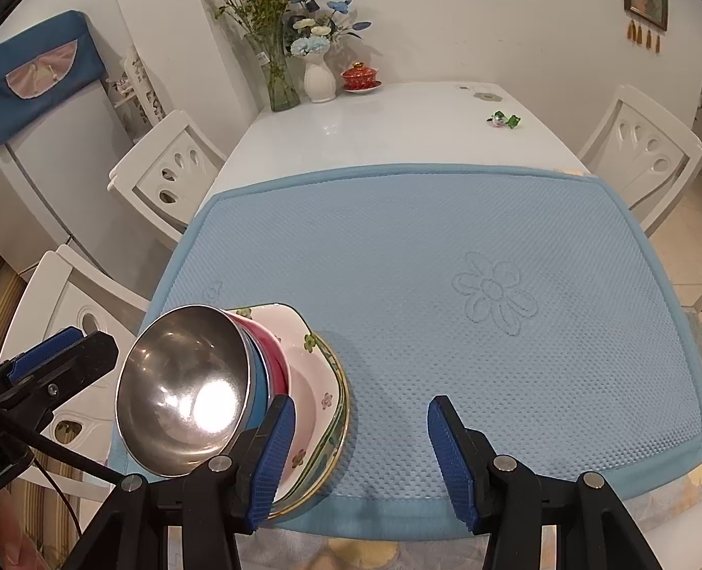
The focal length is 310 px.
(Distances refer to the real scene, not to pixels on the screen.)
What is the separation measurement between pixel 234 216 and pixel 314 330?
26.8 cm

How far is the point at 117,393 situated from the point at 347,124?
0.678 metres

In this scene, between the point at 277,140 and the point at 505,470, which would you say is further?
the point at 277,140

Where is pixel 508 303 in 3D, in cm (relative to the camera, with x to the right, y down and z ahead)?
(16.3, 1.6, 29.5)

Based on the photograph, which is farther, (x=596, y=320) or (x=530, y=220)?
(x=530, y=220)

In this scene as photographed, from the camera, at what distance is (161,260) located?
3.640 ft

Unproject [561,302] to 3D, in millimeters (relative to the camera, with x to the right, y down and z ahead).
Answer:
(227, 13, 283)

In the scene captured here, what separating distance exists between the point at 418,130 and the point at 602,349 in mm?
525

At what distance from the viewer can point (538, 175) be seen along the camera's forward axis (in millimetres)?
423

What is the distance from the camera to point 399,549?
0.176m

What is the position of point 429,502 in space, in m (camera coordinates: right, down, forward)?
(0.062, 0.169, 0.196)

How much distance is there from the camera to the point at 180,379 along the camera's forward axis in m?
0.192

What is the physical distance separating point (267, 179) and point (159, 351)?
0.437 metres

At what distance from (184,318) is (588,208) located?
519 millimetres

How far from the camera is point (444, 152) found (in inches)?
20.16

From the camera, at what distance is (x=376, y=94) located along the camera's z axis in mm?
779

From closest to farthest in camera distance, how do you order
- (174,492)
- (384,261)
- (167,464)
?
(174,492) < (167,464) < (384,261)

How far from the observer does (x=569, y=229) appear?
34.4 cm

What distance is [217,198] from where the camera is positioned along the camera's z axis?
522 mm

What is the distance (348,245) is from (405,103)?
54.2 centimetres

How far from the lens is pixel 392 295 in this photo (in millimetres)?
328

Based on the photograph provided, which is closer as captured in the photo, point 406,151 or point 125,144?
point 406,151

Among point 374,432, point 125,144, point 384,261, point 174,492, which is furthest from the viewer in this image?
point 125,144
